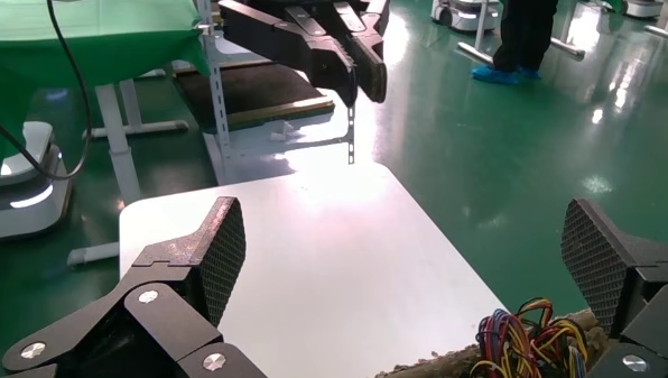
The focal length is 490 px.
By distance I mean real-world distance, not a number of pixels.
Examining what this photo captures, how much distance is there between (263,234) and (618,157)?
222.6cm

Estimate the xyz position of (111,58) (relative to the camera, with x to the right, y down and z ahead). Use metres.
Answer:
(-0.593, -0.349, 1.347)

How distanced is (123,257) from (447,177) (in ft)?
5.535

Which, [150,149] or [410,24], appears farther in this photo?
[410,24]

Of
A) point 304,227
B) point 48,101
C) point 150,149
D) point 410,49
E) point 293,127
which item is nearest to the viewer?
point 304,227

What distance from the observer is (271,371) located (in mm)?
698

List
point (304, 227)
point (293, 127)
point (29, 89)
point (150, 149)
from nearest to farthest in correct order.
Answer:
1. point (304, 227)
2. point (29, 89)
3. point (293, 127)
4. point (150, 149)

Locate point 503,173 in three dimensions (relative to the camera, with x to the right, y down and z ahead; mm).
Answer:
(824, -76, 2313)

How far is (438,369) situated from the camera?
1.242 feet

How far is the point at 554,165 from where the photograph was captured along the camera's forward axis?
2.374m

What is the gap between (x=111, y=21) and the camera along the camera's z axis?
4.575 ft

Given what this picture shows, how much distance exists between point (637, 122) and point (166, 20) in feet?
8.724

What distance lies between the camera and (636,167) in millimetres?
2368

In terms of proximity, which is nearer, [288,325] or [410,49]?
[288,325]

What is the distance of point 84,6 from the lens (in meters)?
1.511

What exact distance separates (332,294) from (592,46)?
403.4 centimetres

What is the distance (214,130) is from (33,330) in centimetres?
84.7

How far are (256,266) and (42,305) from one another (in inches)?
45.28

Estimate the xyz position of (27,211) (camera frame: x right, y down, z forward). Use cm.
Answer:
(-109.0, 7.9, 182.2)

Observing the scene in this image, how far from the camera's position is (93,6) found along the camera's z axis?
4.968ft

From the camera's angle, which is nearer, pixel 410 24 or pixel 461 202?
pixel 461 202

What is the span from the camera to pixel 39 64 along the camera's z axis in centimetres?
129.8

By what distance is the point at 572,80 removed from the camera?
3.327 meters
